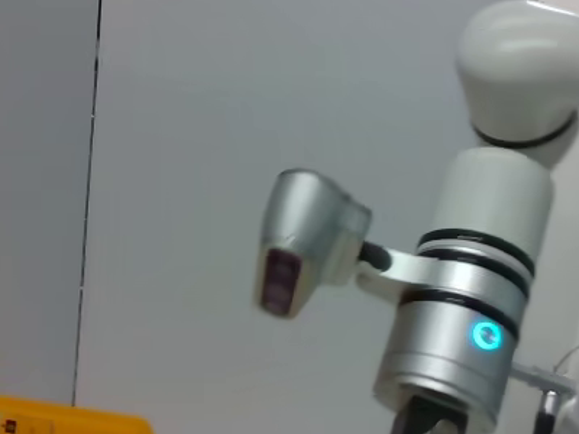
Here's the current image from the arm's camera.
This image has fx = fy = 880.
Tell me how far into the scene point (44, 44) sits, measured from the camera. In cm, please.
roughly 75.6 centimetres
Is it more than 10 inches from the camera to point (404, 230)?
yes
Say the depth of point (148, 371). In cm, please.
roughly 83.1 centimetres
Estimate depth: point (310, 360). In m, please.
roughly 0.805 metres
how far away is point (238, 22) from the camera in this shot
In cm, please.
roughly 81.7 centimetres
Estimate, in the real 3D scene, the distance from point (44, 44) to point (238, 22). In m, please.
roughly 0.178 metres
